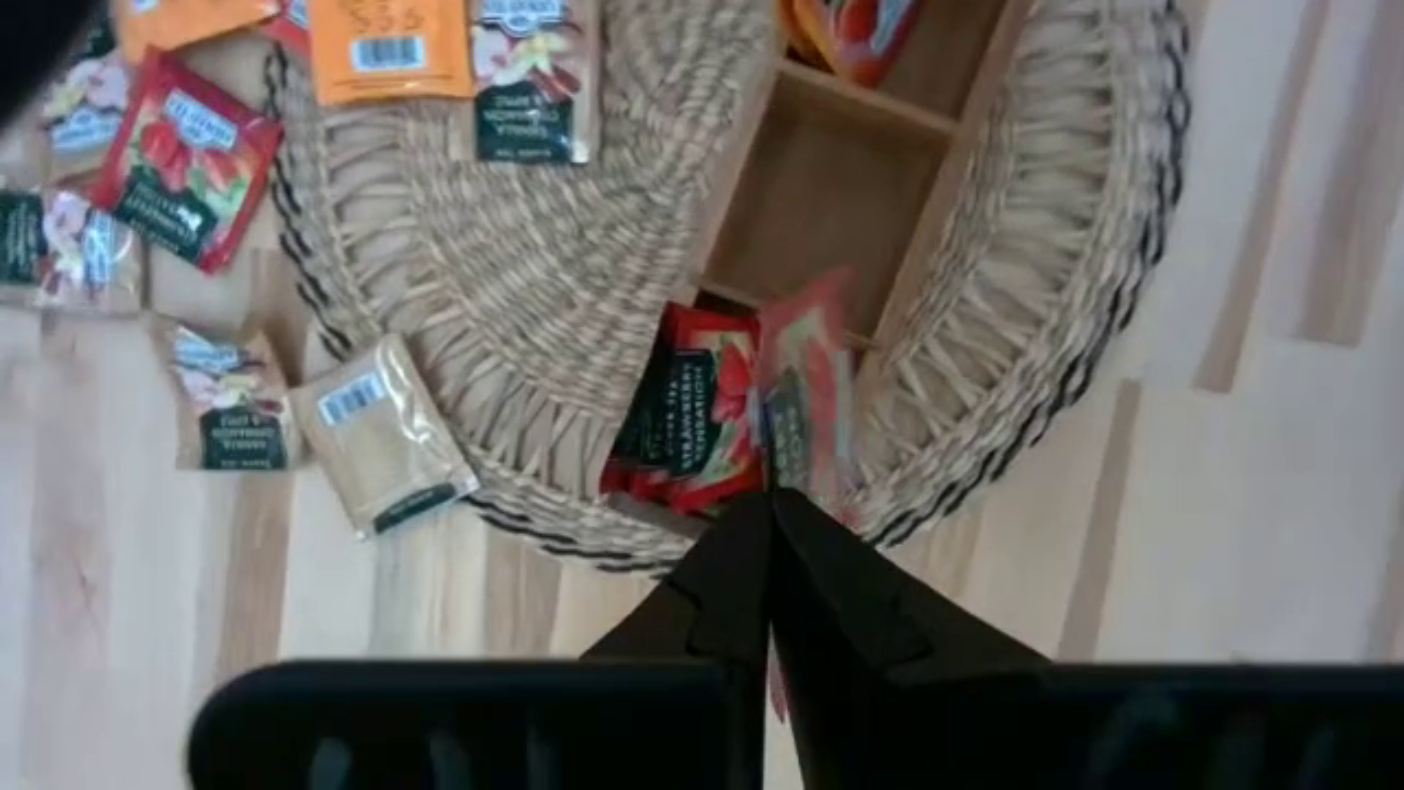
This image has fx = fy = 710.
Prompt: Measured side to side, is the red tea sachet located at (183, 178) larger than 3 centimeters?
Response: yes

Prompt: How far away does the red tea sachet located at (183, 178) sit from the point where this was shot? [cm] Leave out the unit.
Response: 30.8

